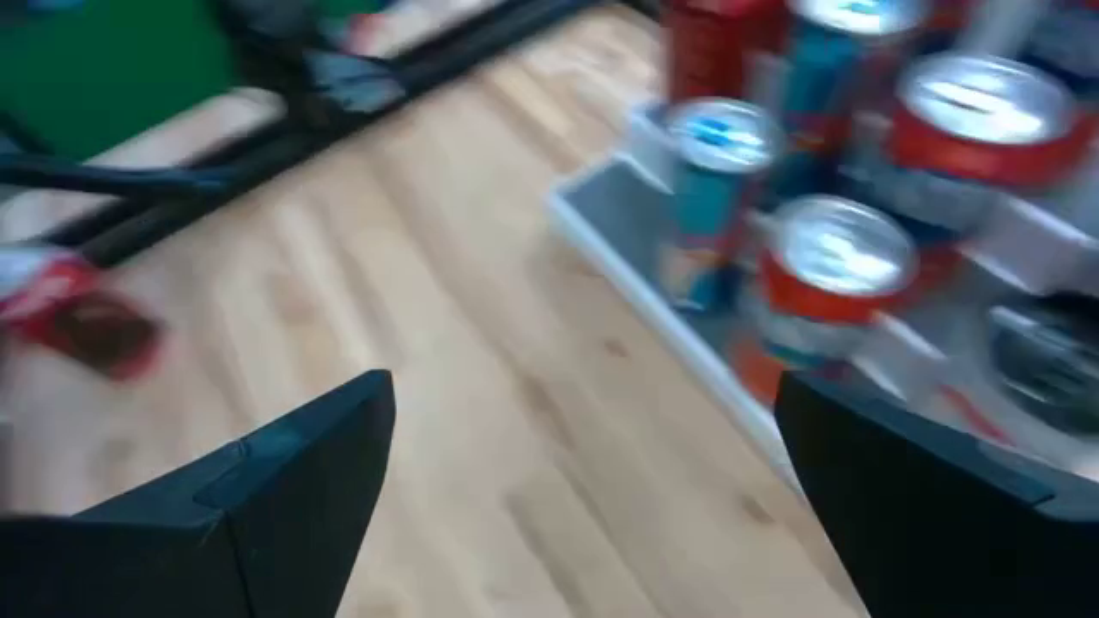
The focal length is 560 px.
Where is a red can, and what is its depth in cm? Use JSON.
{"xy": [62, 311], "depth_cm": 39.2}
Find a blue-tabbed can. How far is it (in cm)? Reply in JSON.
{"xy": [723, 131], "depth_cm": 27.8}
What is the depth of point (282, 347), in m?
0.462
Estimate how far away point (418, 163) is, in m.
0.552
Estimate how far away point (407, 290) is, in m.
0.472
